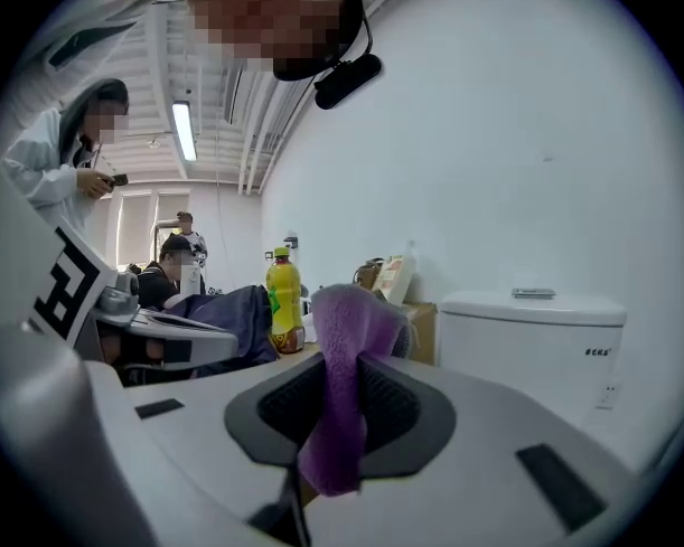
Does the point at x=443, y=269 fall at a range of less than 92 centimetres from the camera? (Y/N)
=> Y
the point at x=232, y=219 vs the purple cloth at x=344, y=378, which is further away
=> The point at x=232, y=219.
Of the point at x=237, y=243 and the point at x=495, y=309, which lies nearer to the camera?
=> Pretty sure it's the point at x=495, y=309.
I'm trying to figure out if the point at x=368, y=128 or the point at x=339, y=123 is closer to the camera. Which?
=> The point at x=368, y=128 is nearer.
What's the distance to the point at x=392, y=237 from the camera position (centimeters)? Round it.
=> That's 68 centimetres.
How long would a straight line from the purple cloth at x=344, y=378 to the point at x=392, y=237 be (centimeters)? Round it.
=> Approximately 65 centimetres.
